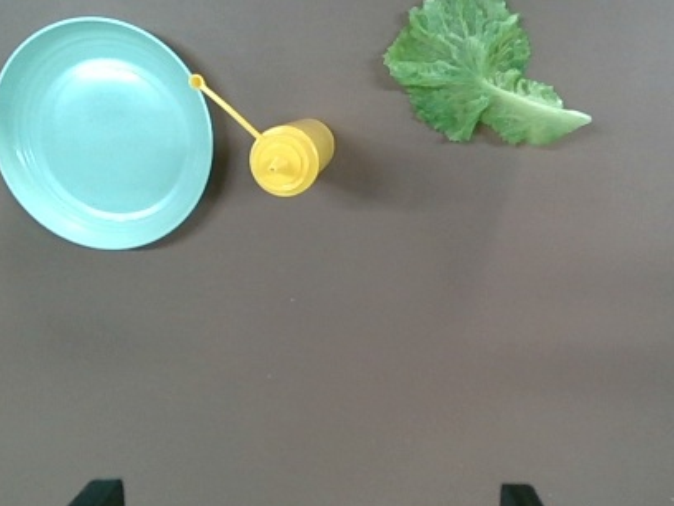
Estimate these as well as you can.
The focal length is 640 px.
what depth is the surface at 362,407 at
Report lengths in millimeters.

The depth is 626 millimeters.

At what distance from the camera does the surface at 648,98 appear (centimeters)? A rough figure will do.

Close to 54 centimeters.

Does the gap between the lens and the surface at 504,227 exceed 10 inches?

yes

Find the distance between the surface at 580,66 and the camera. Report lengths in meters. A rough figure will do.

That's 0.54 meters.

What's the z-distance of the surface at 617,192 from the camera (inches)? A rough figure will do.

About 22 inches from the camera.

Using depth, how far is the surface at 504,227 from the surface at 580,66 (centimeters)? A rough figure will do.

Approximately 15 centimeters.

